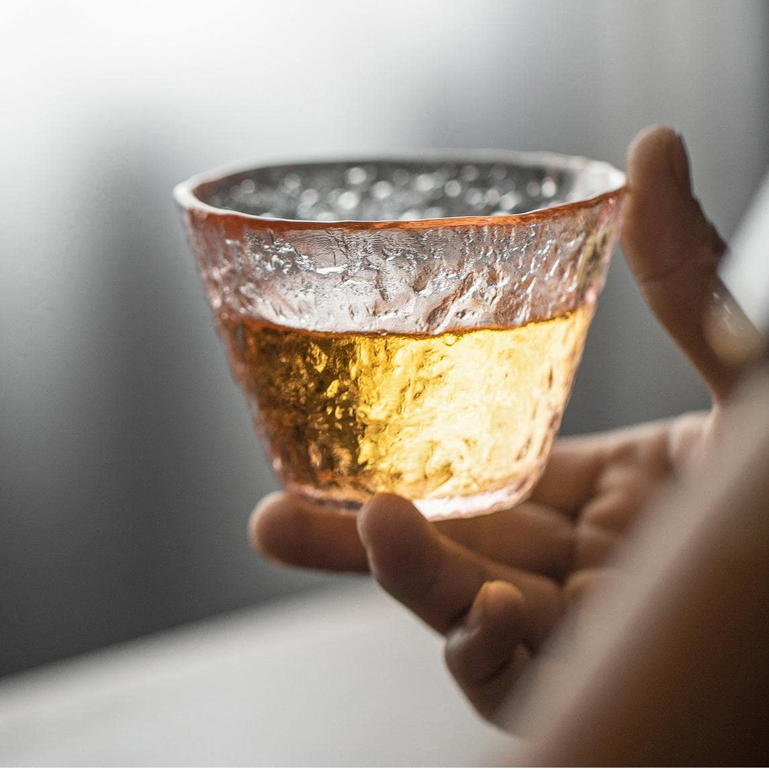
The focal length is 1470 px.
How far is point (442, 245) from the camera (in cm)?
23.5
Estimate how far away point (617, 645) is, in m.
0.185
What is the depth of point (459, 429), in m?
0.253
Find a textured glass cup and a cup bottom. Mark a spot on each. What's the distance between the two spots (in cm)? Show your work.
Textured glass cup: pixel (405, 315), depth ≈ 24.3 cm
Cup bottom: pixel (431, 504), depth ≈ 26.2 cm
Difference across the image ≈ 3.3 cm
Depth difference = 26.2 − 24.3 = 1.9 cm
Straight-line distance = √(difference across the image² + depth difference²) = √(3.3² + 1.9²) = 3.8 cm
